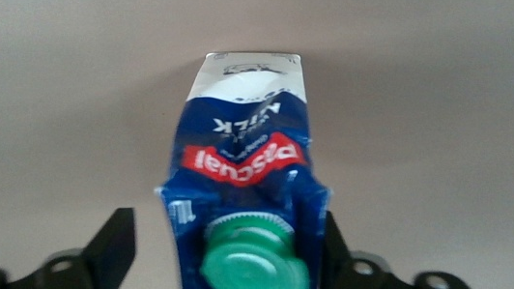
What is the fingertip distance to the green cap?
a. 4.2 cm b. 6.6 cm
a
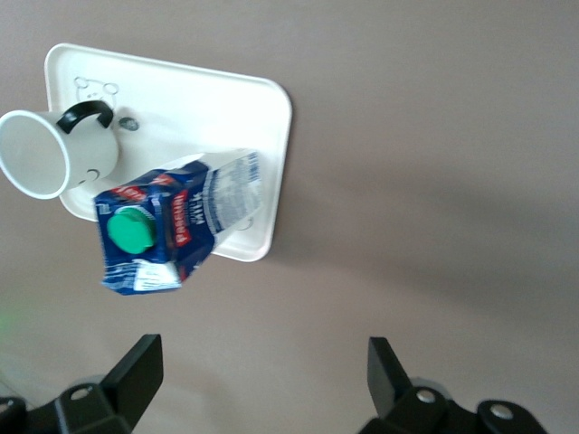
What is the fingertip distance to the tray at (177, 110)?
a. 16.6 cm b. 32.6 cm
b
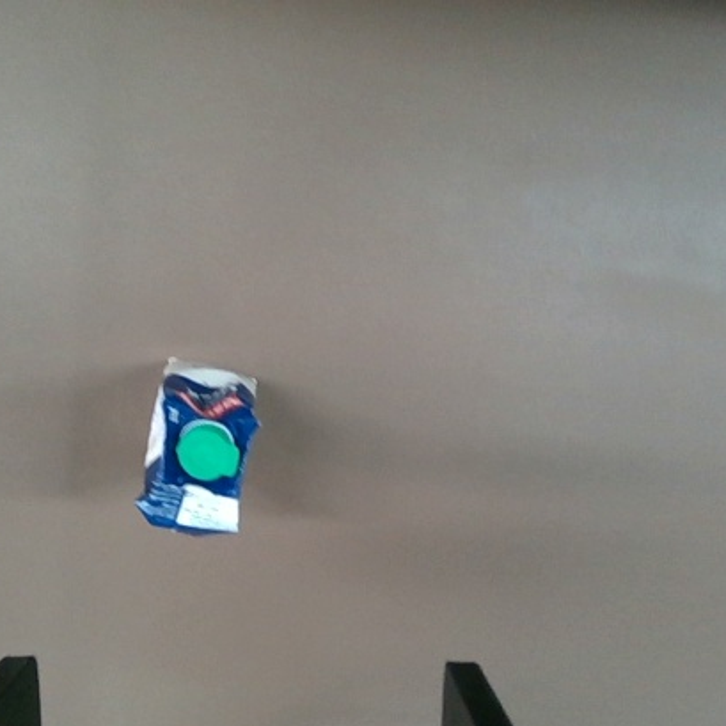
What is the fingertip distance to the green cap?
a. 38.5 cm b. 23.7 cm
b
